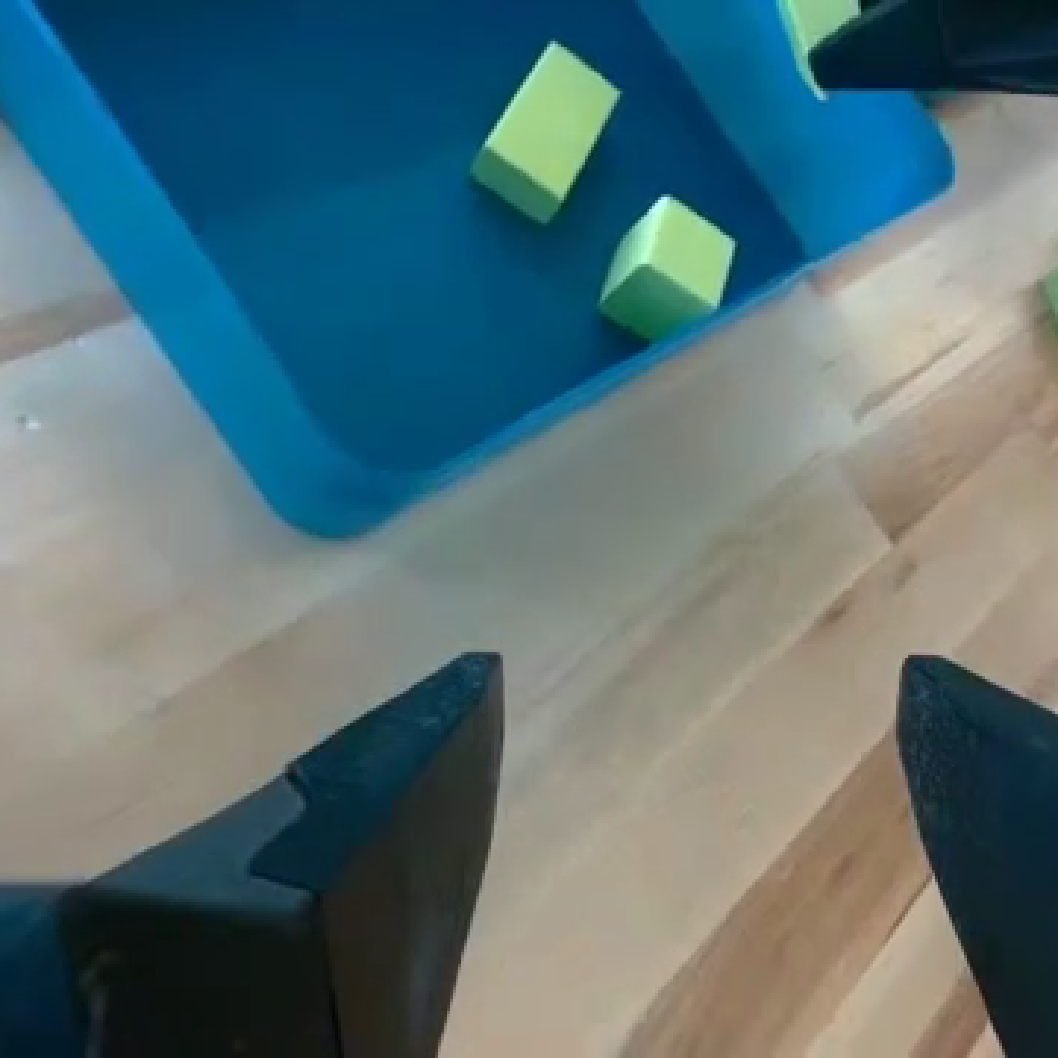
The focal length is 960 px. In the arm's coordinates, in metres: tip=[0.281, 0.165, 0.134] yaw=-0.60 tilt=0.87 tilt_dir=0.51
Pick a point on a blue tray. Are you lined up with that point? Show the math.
Blue tray: pixel (251, 133)
Where the gripper would land if it went straight down: (384, 834)
Gap right in the picture ≈ -0.062 m
Gap up in the picture ≈ 0.189 m
Picture right, in the arm's axes = (cos(yaw), sin(yaw)) = (cos(-0.60), sin(-0.60)) = (0.825, -0.565)
Picture up, in the arm's axes = (-sin(yaw), cos(yaw)) = (0.565, 0.825)
Move = gap right · picture right + gap up · picture up = -0.062 · (0.825, -0.565) + 0.189 · (0.565, 0.825) = (0.056, 0.191) m
Goal = tip + move = (0.281, 0.165) + (0.056, 0.191) = (0.337, 0.356) m
Length of the move = √(0.056² + 0.191²) = 0.199 m
Lined up (within 0.02 m)? 0.199 ≥ 0.02, so no
